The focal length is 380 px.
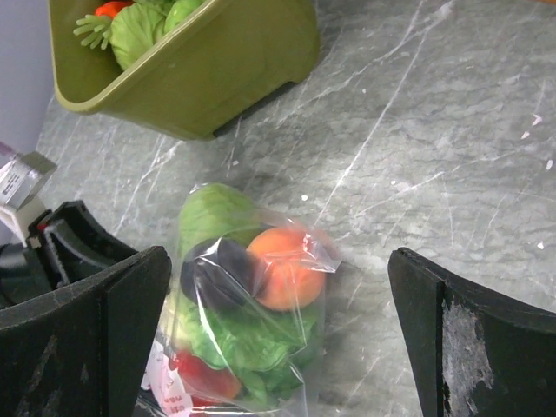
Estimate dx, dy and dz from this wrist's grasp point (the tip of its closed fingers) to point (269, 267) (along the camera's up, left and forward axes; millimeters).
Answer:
(-34, 7, 186)

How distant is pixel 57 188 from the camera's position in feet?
2.264

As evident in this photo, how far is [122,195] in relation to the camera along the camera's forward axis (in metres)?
0.587

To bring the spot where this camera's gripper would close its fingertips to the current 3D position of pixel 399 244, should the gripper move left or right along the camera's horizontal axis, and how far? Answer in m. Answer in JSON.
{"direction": "right", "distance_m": 0.115}

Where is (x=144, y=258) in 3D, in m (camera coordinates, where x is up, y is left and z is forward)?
(-0.017, 0.046, 0.133)

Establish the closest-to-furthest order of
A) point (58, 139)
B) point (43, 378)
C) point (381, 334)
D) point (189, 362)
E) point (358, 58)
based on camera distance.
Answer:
point (43, 378)
point (189, 362)
point (381, 334)
point (358, 58)
point (58, 139)

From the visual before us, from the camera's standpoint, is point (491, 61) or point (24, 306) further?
point (491, 61)

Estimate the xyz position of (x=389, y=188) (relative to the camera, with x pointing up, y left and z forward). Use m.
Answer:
(0.019, -0.110, 0.367)

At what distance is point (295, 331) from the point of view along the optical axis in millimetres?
330

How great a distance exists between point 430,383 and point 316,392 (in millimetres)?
289

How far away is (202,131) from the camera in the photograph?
46.9 centimetres

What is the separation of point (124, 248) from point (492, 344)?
0.372 m

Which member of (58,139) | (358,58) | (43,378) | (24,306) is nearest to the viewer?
(43,378)

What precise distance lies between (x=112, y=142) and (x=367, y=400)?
1.750 ft

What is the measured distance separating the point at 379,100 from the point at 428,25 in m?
0.089

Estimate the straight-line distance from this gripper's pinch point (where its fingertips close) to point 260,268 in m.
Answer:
0.188

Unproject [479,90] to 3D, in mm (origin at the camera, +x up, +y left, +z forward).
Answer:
(109, -186, 339)

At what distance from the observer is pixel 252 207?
0.398 metres

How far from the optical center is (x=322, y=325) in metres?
0.354

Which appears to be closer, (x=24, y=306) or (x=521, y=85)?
(x=24, y=306)

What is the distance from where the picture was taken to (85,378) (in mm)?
90

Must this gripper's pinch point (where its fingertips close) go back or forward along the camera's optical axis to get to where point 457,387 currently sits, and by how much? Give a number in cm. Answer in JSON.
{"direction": "back", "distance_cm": 6.1}

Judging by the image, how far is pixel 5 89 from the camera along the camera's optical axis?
2.375ft

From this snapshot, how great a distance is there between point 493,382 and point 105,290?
0.314 ft

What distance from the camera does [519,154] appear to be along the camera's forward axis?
0.312 meters

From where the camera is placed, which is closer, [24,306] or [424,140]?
[24,306]

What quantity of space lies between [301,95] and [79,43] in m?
0.273
